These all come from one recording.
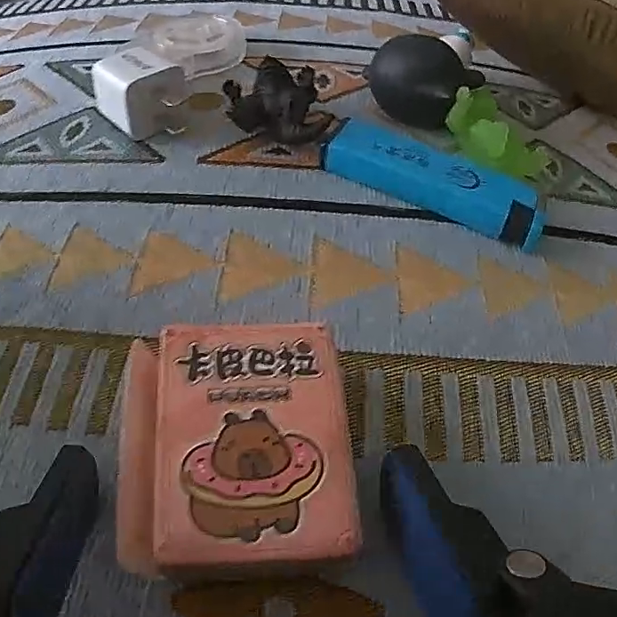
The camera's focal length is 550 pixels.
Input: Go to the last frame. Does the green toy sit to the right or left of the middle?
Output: Right
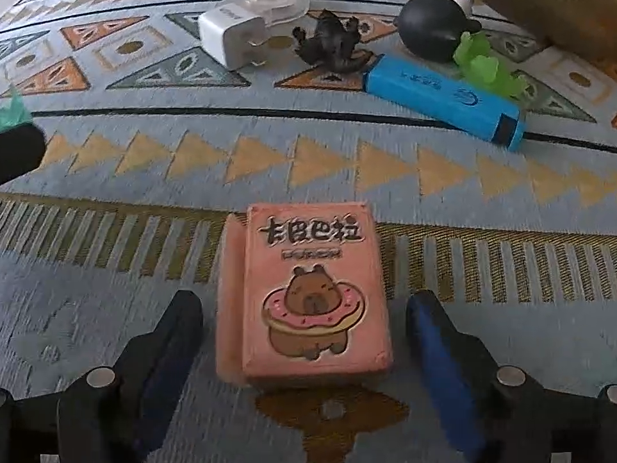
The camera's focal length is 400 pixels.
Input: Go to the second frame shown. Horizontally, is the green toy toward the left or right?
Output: Right
